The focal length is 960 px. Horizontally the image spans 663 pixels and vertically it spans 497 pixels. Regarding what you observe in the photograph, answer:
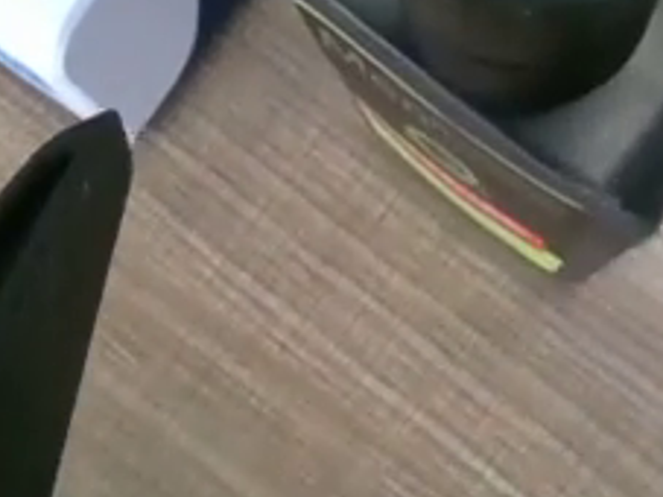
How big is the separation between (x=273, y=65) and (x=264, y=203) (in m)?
0.030

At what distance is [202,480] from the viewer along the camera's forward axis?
194 millimetres

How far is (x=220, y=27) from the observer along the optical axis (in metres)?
0.205

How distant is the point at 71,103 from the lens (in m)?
0.181

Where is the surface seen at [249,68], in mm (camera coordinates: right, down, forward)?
(-17, -38, 205)

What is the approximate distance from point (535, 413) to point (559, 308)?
0.021m

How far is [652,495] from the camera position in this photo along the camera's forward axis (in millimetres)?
179

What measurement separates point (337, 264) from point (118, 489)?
0.201 ft

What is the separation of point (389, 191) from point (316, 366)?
0.124 feet

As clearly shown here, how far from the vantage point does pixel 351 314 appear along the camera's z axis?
194mm

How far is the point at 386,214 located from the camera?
19.5 centimetres

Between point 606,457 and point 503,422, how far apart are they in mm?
20

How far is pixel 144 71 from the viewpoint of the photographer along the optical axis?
0.186 m

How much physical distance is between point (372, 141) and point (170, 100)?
0.145 feet

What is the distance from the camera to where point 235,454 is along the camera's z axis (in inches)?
7.62

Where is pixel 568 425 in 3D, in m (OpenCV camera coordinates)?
(0.046, 0.034, 0.183)

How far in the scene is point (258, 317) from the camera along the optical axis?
0.647 feet

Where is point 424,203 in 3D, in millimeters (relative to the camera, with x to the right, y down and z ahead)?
(19, -9, 194)
